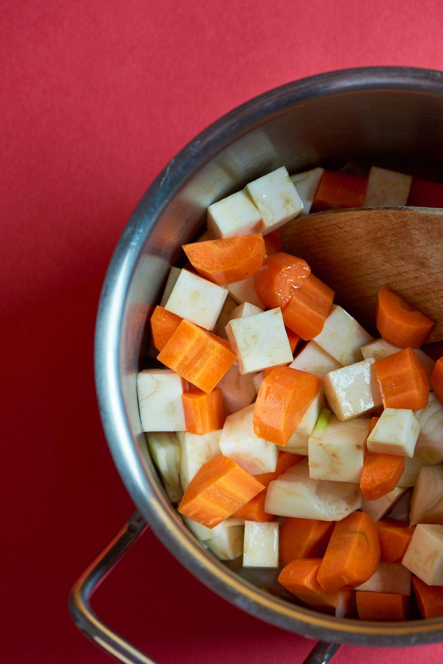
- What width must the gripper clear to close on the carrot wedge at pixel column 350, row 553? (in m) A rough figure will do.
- 0.02 meters
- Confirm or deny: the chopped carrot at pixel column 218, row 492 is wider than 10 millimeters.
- Yes
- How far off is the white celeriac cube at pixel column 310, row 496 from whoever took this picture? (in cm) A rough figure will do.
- 34 centimeters
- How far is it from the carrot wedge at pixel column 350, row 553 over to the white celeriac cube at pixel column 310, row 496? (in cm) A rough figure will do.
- 3 centimeters
